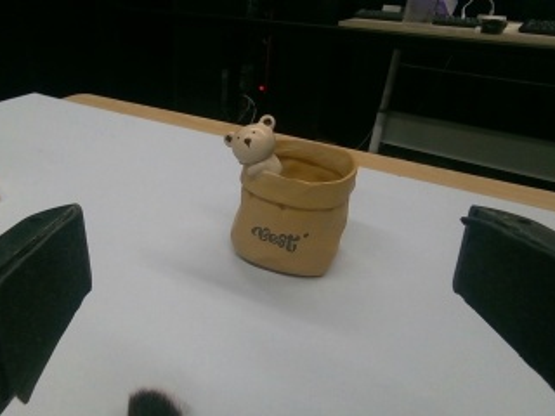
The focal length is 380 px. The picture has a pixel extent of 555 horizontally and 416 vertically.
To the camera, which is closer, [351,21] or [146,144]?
[146,144]

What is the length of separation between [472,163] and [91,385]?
1.70m

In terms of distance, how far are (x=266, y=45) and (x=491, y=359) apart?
196.1 centimetres

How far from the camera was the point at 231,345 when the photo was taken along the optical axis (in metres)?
0.22

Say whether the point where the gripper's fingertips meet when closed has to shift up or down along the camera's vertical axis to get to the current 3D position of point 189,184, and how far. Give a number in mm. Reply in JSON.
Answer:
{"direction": "up", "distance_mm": 30}

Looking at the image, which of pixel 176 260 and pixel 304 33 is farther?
pixel 304 33

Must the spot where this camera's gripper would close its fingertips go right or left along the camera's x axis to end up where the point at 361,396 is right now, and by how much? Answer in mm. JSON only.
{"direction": "right", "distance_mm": 45}

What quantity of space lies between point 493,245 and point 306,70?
171.8cm

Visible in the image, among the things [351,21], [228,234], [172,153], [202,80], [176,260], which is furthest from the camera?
[202,80]

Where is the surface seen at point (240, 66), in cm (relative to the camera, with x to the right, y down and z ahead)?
(-19.4, -72.6, 192.0)

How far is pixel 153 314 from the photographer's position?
0.23m

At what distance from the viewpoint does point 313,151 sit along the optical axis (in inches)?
11.29

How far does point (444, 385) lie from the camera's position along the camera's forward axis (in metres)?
0.21

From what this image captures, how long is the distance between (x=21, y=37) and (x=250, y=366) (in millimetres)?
1470

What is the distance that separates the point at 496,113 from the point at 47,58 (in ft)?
5.55

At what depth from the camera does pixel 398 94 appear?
1.62 meters

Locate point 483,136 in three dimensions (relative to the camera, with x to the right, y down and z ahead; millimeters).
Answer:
(798, -282, 1551)

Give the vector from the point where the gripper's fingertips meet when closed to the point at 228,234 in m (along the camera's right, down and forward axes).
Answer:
(-0.039, 0.016, 0.196)

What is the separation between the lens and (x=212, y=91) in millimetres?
1602

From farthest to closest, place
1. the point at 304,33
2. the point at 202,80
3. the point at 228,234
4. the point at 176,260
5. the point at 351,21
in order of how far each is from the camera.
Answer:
the point at 202,80, the point at 351,21, the point at 304,33, the point at 228,234, the point at 176,260

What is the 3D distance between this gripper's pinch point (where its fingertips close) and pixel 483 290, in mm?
55

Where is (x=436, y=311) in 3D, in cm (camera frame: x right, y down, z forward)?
(10.2, 6.7, 25.5)

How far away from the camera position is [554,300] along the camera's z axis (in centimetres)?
7.2

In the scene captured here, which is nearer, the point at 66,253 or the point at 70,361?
the point at 66,253

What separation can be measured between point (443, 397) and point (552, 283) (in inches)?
6.27

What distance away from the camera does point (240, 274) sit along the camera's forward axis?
0.879ft

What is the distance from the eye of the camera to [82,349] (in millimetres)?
203
